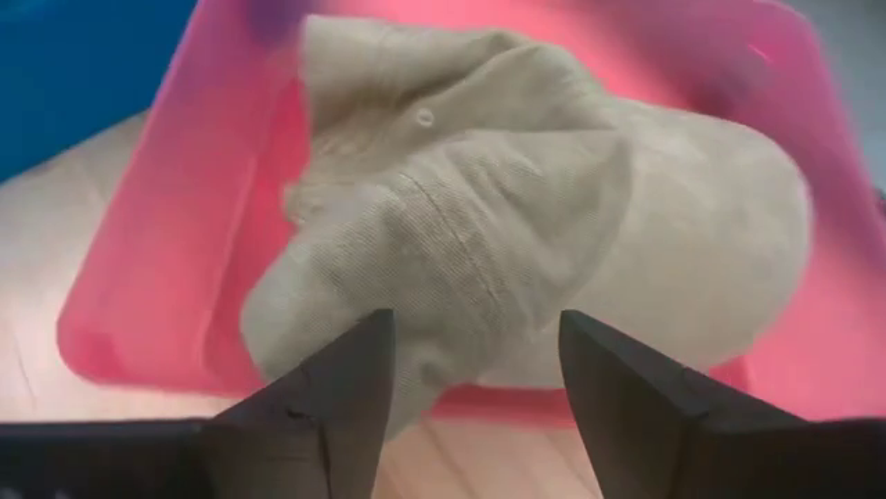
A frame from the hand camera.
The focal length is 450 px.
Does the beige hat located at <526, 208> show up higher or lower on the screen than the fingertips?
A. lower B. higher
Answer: B.
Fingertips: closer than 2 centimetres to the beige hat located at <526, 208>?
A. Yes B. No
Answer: B.
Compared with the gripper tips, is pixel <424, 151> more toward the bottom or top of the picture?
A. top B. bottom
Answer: A.
